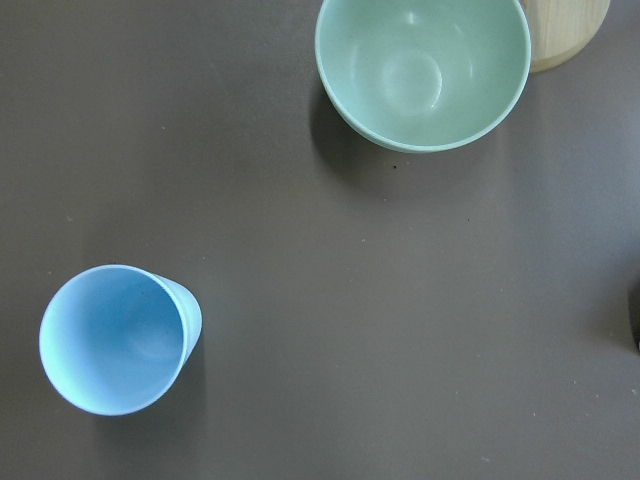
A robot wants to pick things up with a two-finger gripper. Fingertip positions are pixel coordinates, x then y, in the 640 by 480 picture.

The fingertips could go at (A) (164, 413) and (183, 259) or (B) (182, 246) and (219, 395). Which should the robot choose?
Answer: A

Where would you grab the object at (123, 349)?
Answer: [[107, 259], [154, 407]]

